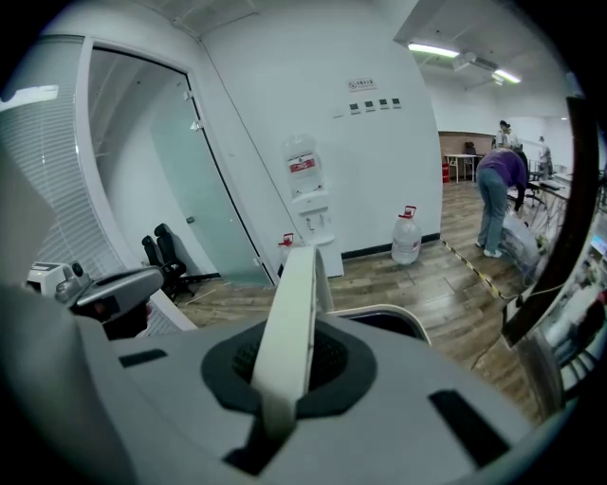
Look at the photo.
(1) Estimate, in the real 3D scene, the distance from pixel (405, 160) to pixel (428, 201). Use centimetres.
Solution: Approximately 47.6 cm
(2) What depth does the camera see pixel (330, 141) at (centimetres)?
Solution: Approximately 103.4 cm
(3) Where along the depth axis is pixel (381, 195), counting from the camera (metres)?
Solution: Approximately 1.178 m
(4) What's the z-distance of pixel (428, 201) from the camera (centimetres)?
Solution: Approximately 110.6 cm
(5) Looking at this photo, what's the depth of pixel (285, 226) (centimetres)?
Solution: Approximately 145.4 cm
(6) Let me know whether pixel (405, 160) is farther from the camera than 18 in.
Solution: Yes
